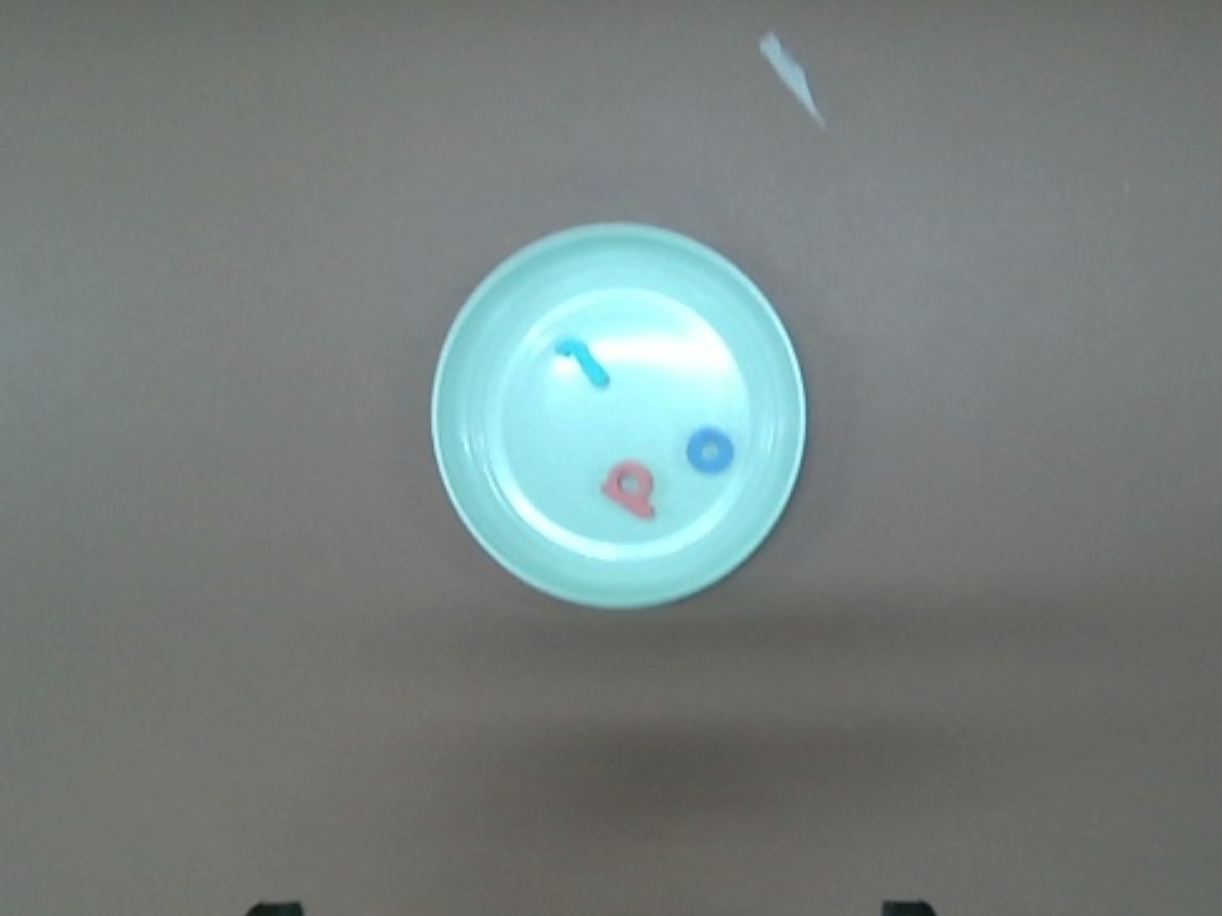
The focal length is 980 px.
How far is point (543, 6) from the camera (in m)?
0.51
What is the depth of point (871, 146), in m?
0.51
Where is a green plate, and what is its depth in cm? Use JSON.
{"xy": [618, 395], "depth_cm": 52.8}
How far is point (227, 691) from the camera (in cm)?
57.2
